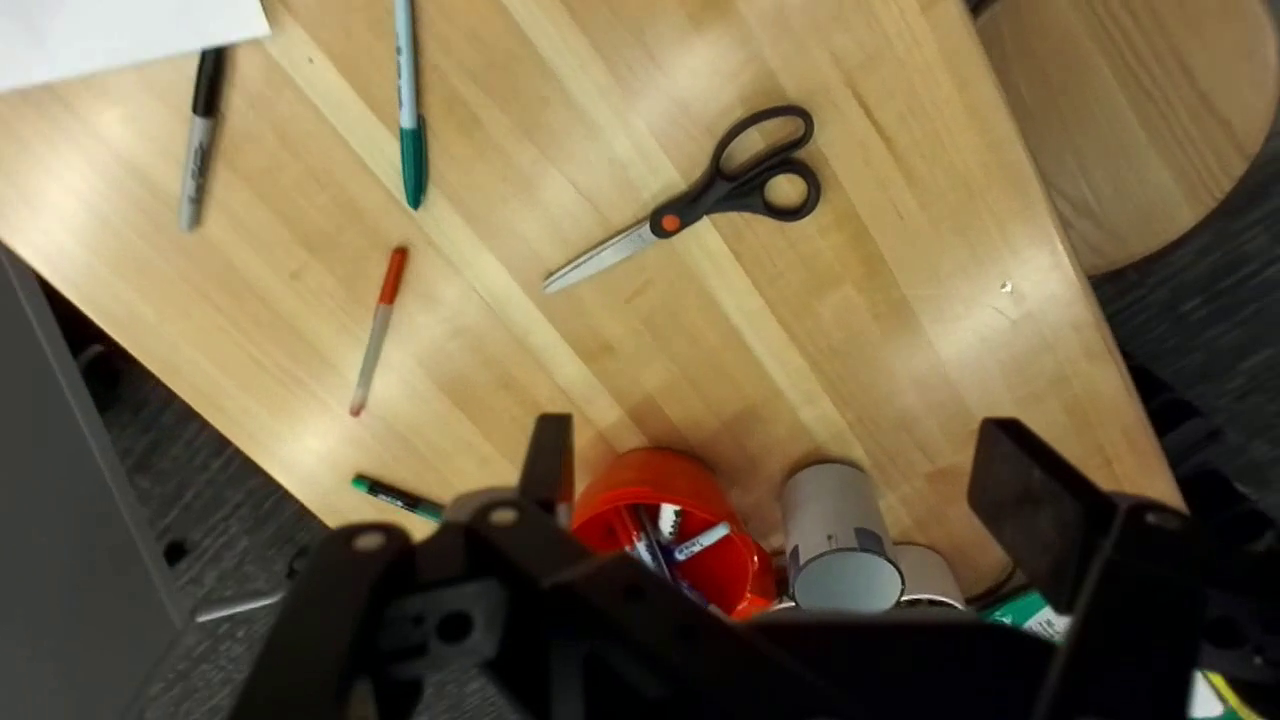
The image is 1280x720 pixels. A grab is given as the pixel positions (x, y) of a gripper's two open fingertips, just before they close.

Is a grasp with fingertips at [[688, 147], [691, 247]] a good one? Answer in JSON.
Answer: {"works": true}

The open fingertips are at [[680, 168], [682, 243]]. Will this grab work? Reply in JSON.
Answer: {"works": true}

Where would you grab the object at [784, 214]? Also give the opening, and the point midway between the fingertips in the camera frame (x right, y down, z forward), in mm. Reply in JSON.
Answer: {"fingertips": [[660, 181], [682, 243]], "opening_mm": 42, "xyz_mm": [19, -91, 454]}

